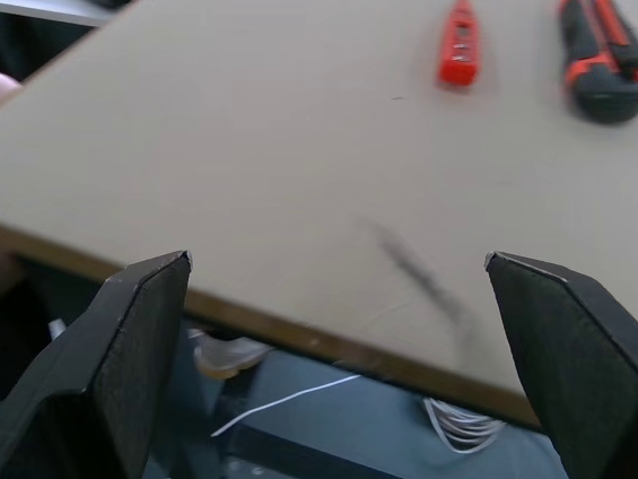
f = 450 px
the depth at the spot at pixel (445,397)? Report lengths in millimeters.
roughly 128 millimeters
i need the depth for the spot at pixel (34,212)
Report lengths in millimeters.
roughly 136 millimeters
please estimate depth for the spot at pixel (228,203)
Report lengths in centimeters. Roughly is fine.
roughly 14 centimeters
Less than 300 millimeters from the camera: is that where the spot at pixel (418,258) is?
yep
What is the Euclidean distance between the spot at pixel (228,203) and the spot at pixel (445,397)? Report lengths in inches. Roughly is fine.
roughly 3 inches
